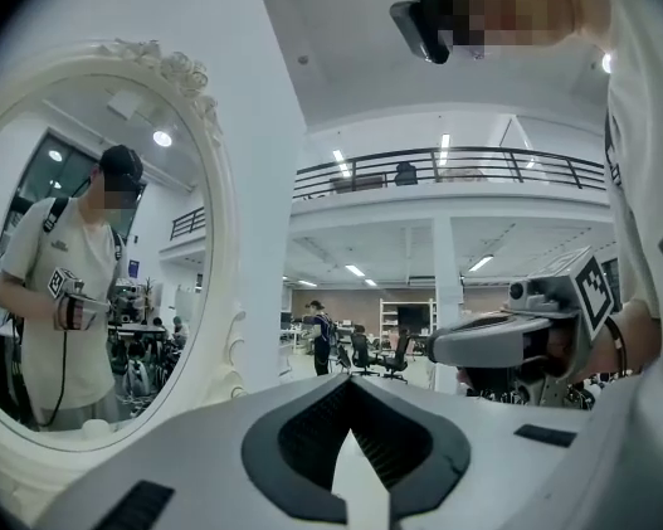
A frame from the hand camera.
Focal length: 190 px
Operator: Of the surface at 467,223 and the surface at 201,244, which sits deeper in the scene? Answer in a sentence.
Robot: The more distant is the surface at 201,244.
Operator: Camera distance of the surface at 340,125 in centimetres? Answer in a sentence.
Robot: That's 362 cm.
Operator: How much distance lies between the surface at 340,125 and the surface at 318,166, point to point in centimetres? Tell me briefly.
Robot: Close to 126 cm.
